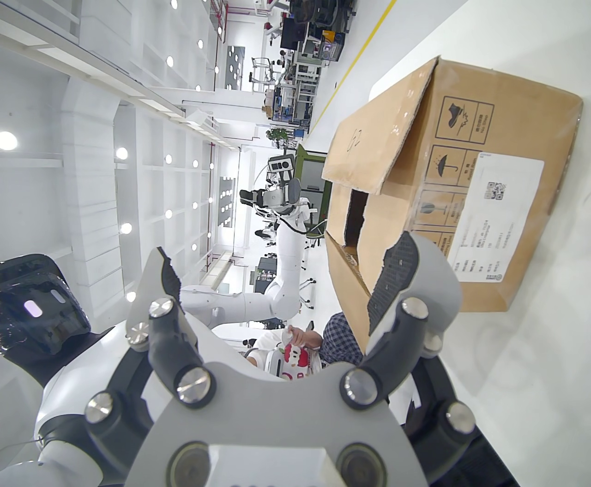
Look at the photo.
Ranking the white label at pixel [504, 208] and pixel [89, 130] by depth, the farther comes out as pixel [89, 130].
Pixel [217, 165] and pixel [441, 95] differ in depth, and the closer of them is pixel [441, 95].
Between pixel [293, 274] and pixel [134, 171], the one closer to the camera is pixel [293, 274].
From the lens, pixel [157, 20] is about 13.3 feet away.
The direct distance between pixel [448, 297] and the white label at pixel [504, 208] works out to 0.7 feet.
